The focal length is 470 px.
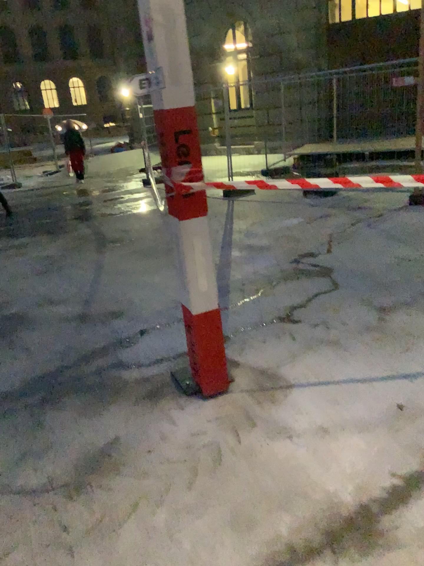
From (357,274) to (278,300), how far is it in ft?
3.03

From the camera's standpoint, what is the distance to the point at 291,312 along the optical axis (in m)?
3.67

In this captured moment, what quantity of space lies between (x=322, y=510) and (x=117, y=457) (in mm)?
954

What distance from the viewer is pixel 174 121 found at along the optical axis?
216 cm

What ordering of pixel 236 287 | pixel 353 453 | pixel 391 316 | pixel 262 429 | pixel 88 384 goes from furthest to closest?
pixel 236 287
pixel 391 316
pixel 88 384
pixel 262 429
pixel 353 453

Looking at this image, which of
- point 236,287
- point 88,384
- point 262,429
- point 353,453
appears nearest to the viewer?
point 353,453

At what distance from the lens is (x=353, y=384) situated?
2.63 m

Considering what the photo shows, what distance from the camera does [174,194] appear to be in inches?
89.4

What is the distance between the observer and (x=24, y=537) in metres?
1.82

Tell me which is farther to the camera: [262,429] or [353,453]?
[262,429]

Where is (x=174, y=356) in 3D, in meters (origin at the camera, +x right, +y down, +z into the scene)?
(-0.24, 0.53, 3.12)

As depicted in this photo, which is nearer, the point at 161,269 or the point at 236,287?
the point at 236,287

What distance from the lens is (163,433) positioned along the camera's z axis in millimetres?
2352

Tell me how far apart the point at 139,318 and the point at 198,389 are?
49.7 inches

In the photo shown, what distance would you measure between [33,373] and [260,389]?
1.48m

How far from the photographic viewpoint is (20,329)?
146 inches

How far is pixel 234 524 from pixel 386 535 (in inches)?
22.0

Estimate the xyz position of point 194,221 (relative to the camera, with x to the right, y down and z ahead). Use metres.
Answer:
(-0.08, -0.27, 2.24)

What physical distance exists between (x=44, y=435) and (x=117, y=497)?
650 mm

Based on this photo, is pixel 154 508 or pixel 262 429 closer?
pixel 154 508

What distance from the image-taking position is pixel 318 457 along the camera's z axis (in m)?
2.11

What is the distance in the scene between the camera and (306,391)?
2.60 metres

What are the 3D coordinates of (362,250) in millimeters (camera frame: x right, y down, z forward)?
(1598, -285, 4961)
